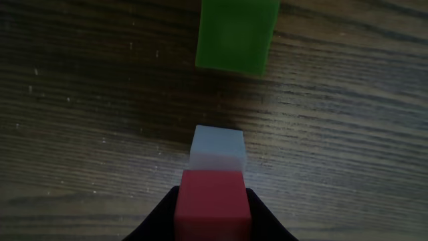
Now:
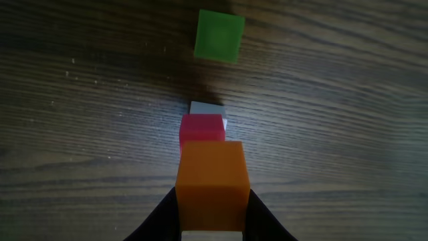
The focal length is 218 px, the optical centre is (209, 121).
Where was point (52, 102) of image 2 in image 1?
[17, 125]
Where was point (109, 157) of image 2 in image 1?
[94, 192]
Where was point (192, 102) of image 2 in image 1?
[198, 127]
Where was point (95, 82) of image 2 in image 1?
[68, 99]
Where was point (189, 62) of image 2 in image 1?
[193, 72]
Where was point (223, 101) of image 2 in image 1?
[242, 125]
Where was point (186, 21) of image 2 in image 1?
[188, 12]
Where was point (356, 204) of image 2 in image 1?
out of view
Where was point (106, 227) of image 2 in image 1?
out of view
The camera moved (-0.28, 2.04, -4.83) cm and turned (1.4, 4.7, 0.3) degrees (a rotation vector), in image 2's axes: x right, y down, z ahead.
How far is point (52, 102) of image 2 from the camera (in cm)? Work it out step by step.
Same point in image 1: (17, 125)
Lens distortion: small
With the camera's turn undone = (17, 125) rotated by (-1.4, -4.7, -0.3) degrees = (-17, 132)
Disparity in x = -17 − 52 = -69 px
Pixels from centre = -17 − 209 = -226 px
Depth = (focal length × move right − pixels from centre × move ahead) ÷ disparity = (218 × (-0.28) − (-226) × (-4.83)) ÷ (-69) = (-61.04 − 1091.58) ÷ (-69) = -1152.62 ÷ (-69) = 16.7 cm
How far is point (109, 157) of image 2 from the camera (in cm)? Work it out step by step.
Same point in image 1: (94, 192)
Lens distortion: small
With the camera's turn undone = (94, 192) rotated by (-1.4, -4.7, -0.3) degrees = (69, 202)
Disparity in y = 202 − 157 = 45 px
Pixels from centre = 202 − 121 = 81 px
Depth = (focal length × move down − pixels from centre × move ahead) ÷ disparity = (218 × 2.04 − 81 × (-4.83)) ÷ 45 = (444.72 − (-391.23)) ÷ 45 = 835.95 ÷ 45 = 18.6 cm
